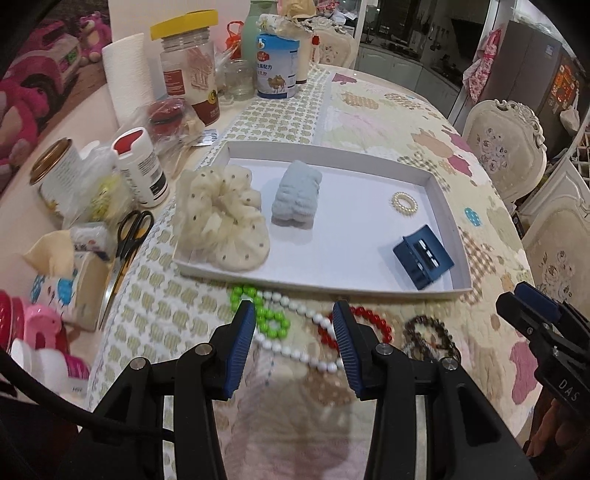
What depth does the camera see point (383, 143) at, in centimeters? 39.8 centimeters.
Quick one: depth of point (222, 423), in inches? 6.1 inches.
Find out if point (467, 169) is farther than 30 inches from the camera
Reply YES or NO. NO.
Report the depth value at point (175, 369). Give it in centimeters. 6.2 centimeters.
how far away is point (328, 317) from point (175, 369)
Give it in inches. 6.9 inches.
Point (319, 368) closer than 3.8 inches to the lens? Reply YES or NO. NO.
